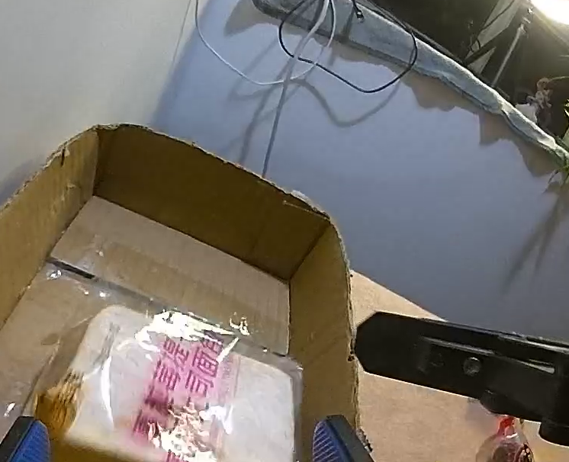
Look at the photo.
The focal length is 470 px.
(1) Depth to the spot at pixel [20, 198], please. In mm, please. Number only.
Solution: 192
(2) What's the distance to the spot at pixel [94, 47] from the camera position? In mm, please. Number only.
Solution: 266
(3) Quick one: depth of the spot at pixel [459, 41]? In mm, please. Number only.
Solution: 1361
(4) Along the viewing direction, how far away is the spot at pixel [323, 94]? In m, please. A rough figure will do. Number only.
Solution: 0.73
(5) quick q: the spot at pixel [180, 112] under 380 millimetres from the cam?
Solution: no
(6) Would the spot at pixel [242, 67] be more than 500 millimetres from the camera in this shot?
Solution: yes
